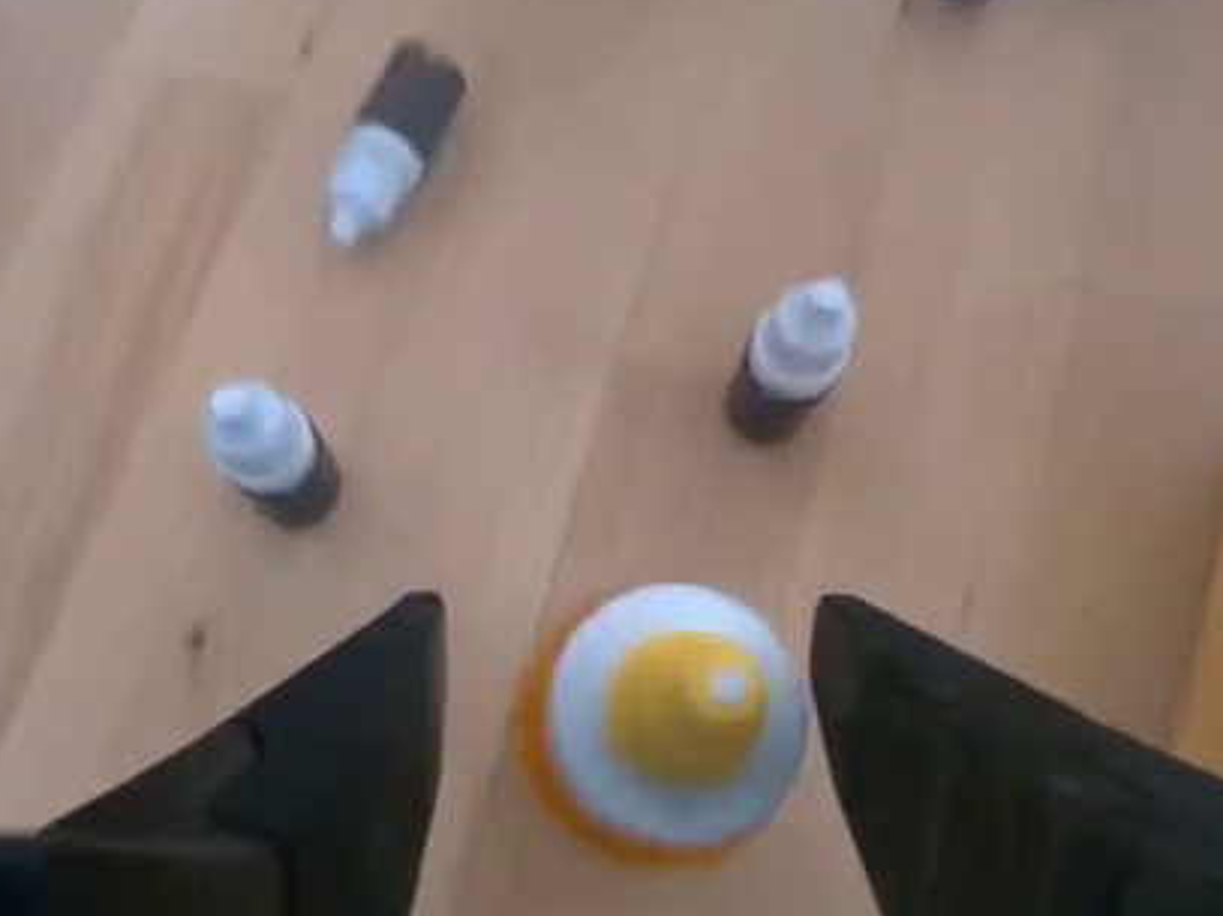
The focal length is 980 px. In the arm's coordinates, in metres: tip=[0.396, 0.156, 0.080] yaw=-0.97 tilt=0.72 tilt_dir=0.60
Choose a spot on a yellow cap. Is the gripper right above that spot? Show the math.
Yellow cap: pixel (677, 707)
Where the gripper would land: (625, 668)
Error right in the picture ≈ 0.004 m
Error up in the picture ≈ -0.007 m
Picture right, in the arm's axes = (cos(yaw), sin(yaw)) = (cos(-0.97), sin(-0.97)) = (0.565, -0.825)
Picture up, in the arm's axes = (-sin(yaw), cos(yaw)) = (0.825, 0.565)
Move = error right * picture right + error up * picture up = 0.004 * (0.565, -0.825) + (-0.007) * (0.825, 0.565) = (-0.004, -0.007) m
Goal = tip + move = (0.396, 0.156) + (-0.004, -0.007) = (0.392, 0.149) m
Length of the move = sqrt((-0.004)^2 + (-0.007)^2) = 0.008 m
Lined up (within 0.02 m)? 0.008 < 0.02, so yes
